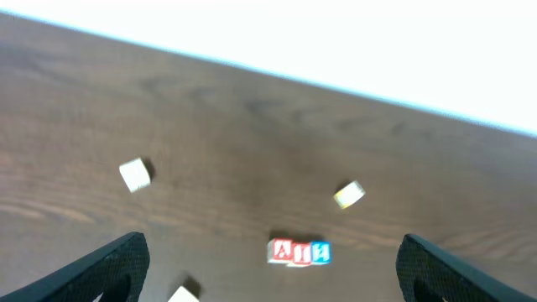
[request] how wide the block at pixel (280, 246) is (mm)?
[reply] 34 millimeters
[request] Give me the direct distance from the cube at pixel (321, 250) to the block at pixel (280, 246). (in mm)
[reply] 63 millimeters
